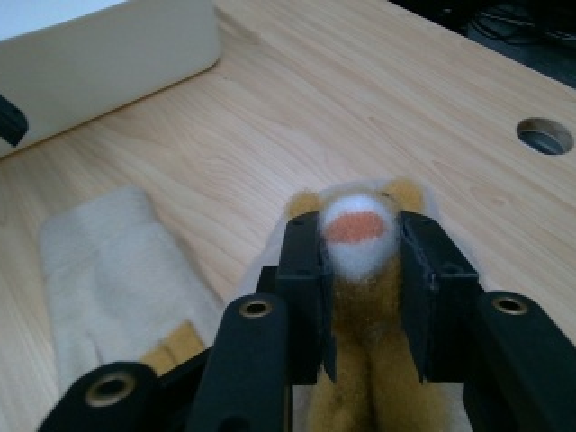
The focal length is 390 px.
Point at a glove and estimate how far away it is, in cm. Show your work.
Location: (123, 281)
Opposite edges: (47, 297), (192, 271)
Size in the image = √((192 - 47)² + (297 - 271)²) = 147 px
Physical size ≈ 9.7 cm
Depth = focal length × physical size / size in the image = 390 × 9.7 / 147 = 25.7 cm
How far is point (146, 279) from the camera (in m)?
0.246
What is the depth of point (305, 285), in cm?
7.6
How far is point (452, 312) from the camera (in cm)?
7.6
